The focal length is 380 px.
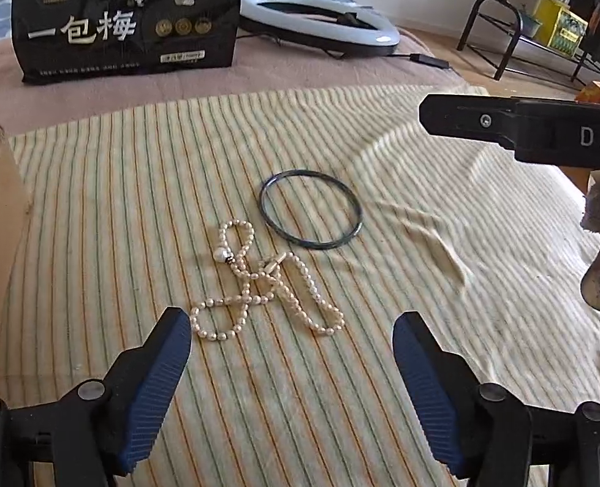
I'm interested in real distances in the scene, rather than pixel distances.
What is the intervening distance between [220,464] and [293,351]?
6.9 centimetres

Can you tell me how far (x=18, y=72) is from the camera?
11.88 inches

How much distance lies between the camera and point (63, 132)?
0.250 metres

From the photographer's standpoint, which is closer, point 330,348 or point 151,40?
point 330,348

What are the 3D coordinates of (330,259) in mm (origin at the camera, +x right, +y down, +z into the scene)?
(18, 10, 228)

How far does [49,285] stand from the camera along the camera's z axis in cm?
17.4

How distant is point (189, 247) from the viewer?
8.37 inches

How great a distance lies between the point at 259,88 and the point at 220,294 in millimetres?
237

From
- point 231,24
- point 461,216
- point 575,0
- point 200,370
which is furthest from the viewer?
point 575,0

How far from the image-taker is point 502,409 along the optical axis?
2.67 inches

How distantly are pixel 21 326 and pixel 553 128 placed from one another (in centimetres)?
24.2

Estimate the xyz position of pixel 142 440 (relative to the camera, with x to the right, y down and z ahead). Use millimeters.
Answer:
(-35, 45, 71)

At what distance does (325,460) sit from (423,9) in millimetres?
2167

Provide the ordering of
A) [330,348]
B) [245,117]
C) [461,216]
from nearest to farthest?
[330,348], [461,216], [245,117]

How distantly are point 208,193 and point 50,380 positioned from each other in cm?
15.3

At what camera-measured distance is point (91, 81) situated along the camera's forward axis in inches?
12.21

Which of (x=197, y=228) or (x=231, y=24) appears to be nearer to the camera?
(x=197, y=228)

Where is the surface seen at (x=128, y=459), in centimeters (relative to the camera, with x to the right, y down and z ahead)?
(-3.4, 4.4, 6.1)

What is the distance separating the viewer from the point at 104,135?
10.13 inches

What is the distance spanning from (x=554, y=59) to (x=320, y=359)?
116.44 inches

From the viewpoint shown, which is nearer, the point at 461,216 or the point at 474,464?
the point at 474,464

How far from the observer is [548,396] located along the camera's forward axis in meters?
0.193

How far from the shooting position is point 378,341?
20.0 centimetres
